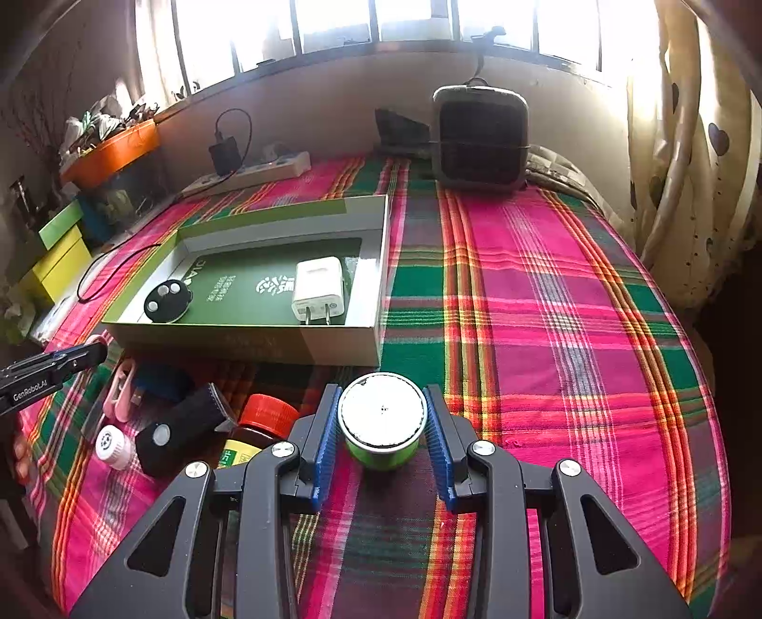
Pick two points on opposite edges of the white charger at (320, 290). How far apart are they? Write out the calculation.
Actual span ≈ 3.2 cm
Opposite edges: (293, 292), (343, 289)
Apparent span = √((343 − 293)² + (292 − 289)²) = 50 px
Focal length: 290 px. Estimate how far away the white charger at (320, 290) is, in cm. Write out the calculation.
Distance = focal length × actual span ÷ apparent span = 290 × 3.2 ÷ 50 = 18.6 cm
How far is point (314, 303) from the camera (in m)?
0.180
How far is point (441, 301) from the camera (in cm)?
19.4
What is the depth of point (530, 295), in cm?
19.1
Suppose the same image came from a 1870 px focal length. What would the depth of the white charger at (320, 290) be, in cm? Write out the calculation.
Distance = focal length × actual span ÷ apparent span = 1870 × 3.2 ÷ 50 = 119.7 cm
